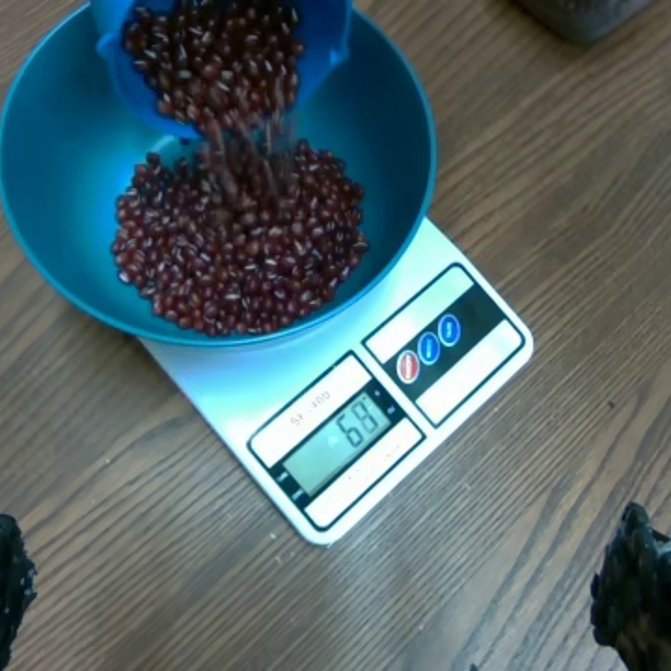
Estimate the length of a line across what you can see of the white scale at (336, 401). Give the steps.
Actual size ≈ 15.1 cm
Opposite edges: (231, 448), (463, 255)
Size in the image = √((463 − 231)² + (448 − 255)²) = 302 px
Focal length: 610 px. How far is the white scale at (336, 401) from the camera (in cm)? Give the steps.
Distance = focal length × actual size / size in the image = 610 × 15.1 / 302 = 30.5 cm
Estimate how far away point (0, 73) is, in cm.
35.2
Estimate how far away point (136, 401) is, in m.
0.301
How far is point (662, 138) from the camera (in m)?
0.367
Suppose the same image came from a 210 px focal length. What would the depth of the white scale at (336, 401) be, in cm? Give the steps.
Distance = focal length × actual size / size in the image = 210 × 15.1 / 302 = 10.5 cm
